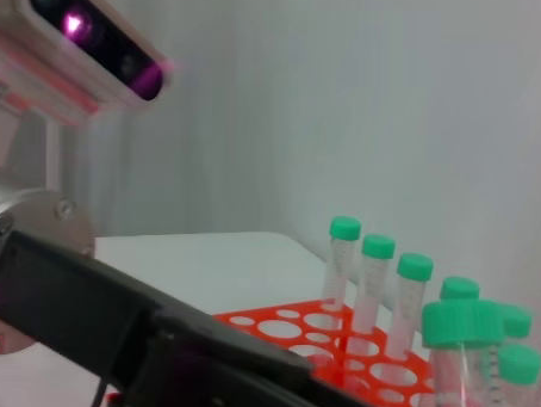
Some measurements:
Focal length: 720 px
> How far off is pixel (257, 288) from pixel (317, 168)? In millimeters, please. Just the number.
151
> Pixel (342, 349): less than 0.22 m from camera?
no
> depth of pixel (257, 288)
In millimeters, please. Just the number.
654
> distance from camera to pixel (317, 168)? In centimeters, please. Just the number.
73.6
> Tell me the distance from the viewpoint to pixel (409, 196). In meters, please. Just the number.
0.624
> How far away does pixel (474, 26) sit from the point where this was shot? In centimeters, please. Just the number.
55.9
